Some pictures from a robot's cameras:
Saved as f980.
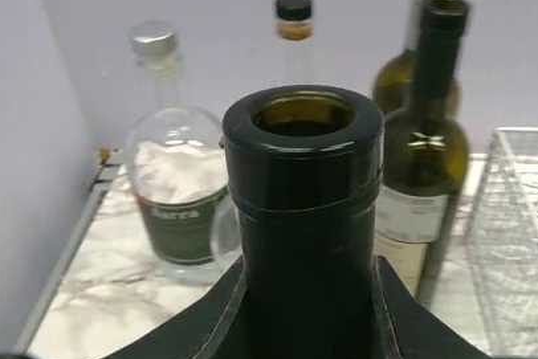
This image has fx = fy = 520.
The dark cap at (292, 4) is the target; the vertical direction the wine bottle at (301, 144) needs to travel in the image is up.
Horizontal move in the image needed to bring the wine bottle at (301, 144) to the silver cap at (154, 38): left.
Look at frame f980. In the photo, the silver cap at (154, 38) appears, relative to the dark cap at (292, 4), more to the left.
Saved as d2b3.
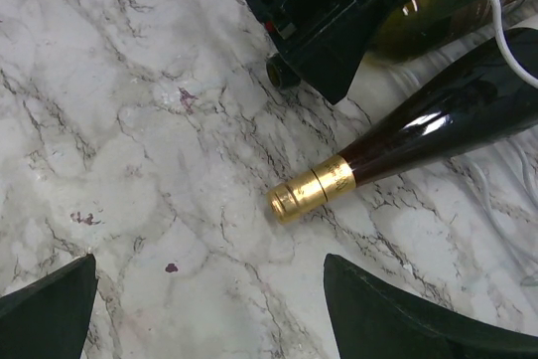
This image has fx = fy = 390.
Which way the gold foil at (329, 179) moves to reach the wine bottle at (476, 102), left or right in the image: right.
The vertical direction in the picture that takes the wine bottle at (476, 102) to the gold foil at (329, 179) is down.
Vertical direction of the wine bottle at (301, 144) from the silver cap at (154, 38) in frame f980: down
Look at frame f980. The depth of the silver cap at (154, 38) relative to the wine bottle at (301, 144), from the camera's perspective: farther.
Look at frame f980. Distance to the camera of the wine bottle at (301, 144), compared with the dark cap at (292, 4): closer.
